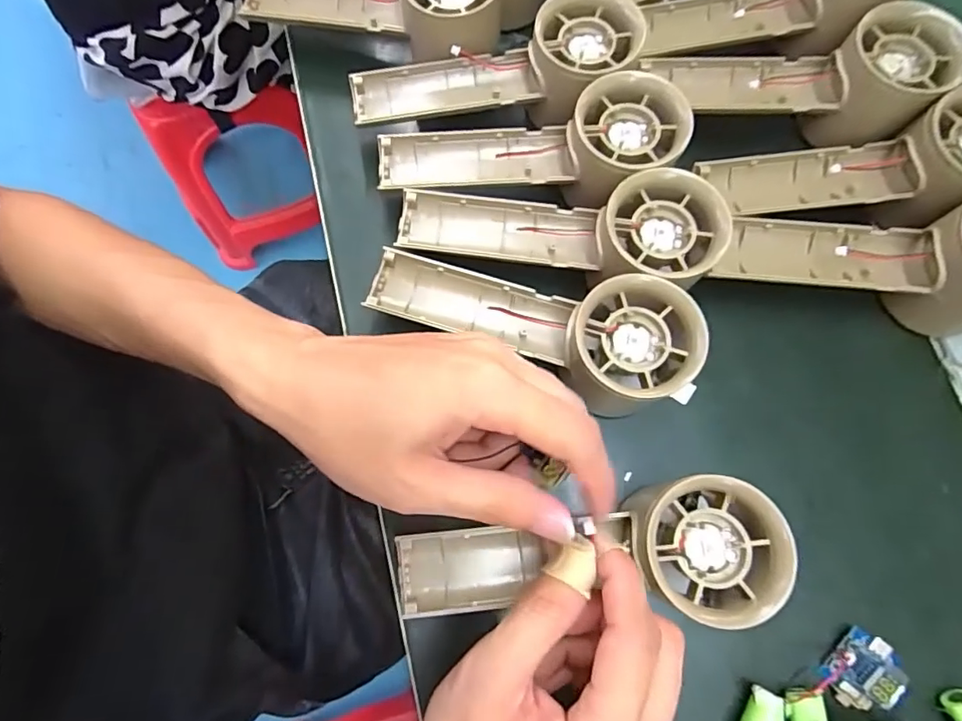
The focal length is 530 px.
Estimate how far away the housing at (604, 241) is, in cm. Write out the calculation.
Edge pixels: (404, 192), (732, 235)
Actual size ~ 16.1 cm
Apparent size = sqrt((732 - 404)**2 + (235 - 192)**2) = 331 px
Depth = focal length * actual size / apparent size = 530 * 16.1 / 331 = 25.8 cm
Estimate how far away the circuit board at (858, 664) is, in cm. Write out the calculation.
Edge pixels: (830, 648), (900, 701)
Actual size ~ 3.9 cm
Apparent size = sqrt((900 - 830)**2 + (701 - 648)**2) = 88 px
Depth = focal length * actual size / apparent size = 530 * 3.9 / 88 = 23.5 cm
